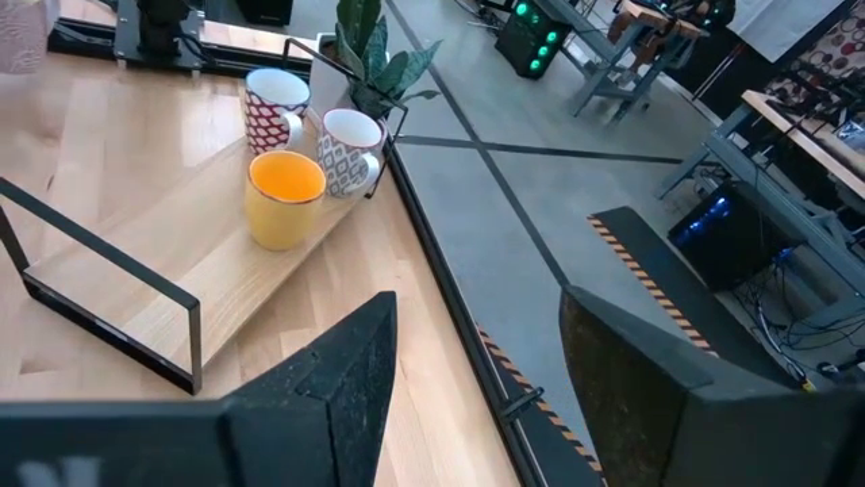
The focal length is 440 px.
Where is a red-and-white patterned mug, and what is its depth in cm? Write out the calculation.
Position in the image: (277, 89)
Edge pixels: (242, 107), (300, 117)
Span in pixels = sqrt((300 - 242)^2 + (117 - 107)^2) = 59 px
Real span: about 7.6 cm
Distance from the camera = focal length * real span / span in pixels = 440 * 7.6 / 59 = 56.7 cm
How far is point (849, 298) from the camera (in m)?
2.017
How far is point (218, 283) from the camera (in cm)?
48.1
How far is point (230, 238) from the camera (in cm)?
52.3
